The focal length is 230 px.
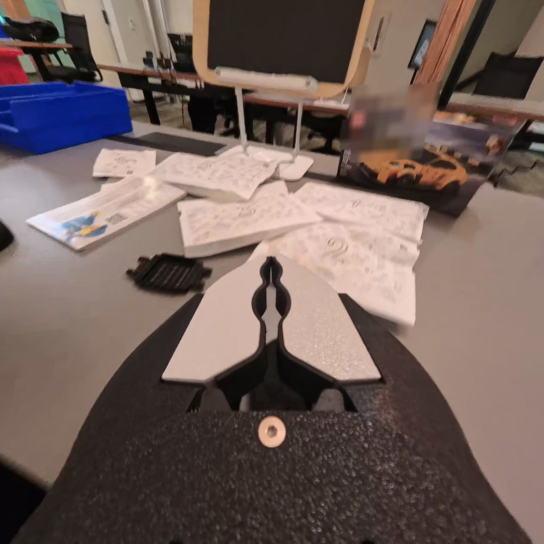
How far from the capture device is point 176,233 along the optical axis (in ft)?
1.127

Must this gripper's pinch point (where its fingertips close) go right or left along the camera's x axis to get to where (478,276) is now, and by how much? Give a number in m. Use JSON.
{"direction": "right", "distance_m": 0.285}

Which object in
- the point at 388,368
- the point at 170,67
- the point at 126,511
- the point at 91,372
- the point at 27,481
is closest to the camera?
the point at 126,511

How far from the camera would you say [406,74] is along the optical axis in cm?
493.6

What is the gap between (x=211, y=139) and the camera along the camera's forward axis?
69.3cm

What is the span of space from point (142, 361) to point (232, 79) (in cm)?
57.1

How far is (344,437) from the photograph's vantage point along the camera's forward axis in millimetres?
49

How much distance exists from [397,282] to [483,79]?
3.179 meters

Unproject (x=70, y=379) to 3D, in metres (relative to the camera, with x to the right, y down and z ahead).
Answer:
(-0.168, 0.089, 0.190)

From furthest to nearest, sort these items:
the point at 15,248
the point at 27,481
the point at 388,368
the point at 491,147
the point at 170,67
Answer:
1. the point at 170,67
2. the point at 491,147
3. the point at 15,248
4. the point at 27,481
5. the point at 388,368

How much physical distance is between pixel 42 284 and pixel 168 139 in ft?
1.881

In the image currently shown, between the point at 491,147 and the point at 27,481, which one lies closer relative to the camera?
the point at 27,481

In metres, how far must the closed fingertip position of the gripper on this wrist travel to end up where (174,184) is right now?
0.373

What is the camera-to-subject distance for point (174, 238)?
0.331 metres

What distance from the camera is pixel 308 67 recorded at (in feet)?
1.380

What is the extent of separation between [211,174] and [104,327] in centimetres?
32.1

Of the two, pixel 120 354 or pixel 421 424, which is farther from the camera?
pixel 120 354

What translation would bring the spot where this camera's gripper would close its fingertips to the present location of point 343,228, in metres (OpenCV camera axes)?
(0.100, -0.053, 0.176)

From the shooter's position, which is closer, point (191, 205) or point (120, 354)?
point (120, 354)

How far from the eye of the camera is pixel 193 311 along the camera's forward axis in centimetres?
8.7

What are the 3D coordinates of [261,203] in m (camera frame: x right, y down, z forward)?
(-0.018, -0.113, 0.378)

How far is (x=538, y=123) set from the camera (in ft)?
4.877

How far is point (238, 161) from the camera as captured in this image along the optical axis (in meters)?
0.469

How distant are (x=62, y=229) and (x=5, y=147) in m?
0.472

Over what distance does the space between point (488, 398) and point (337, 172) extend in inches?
19.86

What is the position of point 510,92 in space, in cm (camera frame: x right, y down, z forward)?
(223.1, -167.7, 213.3)

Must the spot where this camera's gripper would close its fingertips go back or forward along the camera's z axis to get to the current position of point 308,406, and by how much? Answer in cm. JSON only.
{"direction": "forward", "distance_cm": 2.3}
